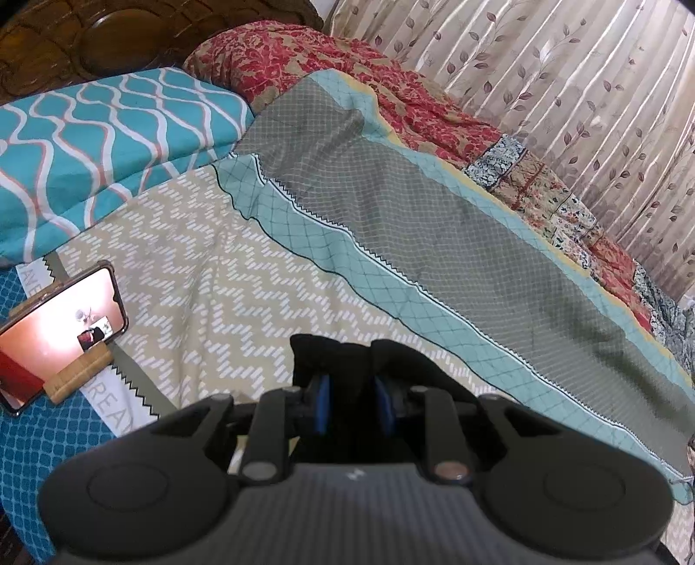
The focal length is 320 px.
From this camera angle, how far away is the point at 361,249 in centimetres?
47.2

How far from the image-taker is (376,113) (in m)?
0.605

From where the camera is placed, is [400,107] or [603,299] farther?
[400,107]

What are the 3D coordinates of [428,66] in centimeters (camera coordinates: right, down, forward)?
(27.2, -86.0, 96.0)

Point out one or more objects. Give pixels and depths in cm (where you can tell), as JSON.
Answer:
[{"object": "black pants", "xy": [343, 365]}, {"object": "bed", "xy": [226, 277], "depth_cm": 34.9}, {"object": "phone", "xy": [57, 335]}]

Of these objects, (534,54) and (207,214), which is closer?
(207,214)

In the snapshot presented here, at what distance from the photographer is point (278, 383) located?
278 millimetres

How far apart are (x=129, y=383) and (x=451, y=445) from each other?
0.848 feet

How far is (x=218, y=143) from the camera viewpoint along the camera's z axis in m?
0.464

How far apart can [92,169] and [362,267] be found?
1.271ft

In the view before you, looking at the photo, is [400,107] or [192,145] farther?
[400,107]

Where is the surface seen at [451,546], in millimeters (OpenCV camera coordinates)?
(15, 39, 39)

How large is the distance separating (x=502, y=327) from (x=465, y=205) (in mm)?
236

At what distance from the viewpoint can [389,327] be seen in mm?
386

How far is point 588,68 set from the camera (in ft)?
2.284

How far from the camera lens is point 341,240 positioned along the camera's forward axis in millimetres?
455

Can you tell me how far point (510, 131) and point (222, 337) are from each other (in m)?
1.153

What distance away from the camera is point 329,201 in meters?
0.509
